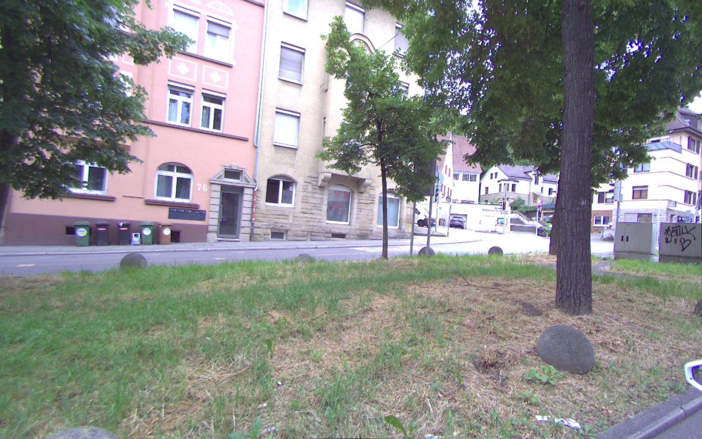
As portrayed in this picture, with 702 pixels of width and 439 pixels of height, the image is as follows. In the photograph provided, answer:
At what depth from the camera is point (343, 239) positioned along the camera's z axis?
18639 millimetres

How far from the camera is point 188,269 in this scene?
6883 mm

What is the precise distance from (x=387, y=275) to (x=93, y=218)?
13.6 metres

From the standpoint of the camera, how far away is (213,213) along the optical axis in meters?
16.7

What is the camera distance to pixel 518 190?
2791 inches

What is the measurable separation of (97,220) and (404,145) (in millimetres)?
12631

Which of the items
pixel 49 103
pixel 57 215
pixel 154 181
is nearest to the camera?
pixel 49 103

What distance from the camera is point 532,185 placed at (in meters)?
71.2

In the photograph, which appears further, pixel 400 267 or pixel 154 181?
pixel 154 181

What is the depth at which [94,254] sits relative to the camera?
1123 cm

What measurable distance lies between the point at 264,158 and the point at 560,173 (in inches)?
592

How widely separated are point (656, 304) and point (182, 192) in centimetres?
1689

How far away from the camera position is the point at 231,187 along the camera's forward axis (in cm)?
1741

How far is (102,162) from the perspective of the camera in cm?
568

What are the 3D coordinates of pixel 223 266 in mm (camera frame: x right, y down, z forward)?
(-2627, 849, 7239)

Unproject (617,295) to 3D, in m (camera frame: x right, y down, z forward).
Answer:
(4.42, 1.17, 6.03)

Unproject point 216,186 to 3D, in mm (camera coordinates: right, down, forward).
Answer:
(-6351, -1610, 16737)

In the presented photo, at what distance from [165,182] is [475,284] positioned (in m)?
14.9

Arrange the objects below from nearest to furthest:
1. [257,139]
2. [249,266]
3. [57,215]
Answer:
[249,266] → [57,215] → [257,139]

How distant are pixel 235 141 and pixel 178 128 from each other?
2.49m

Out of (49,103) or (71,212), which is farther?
(71,212)

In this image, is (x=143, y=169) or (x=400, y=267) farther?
(x=143, y=169)

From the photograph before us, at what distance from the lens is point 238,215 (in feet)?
57.7
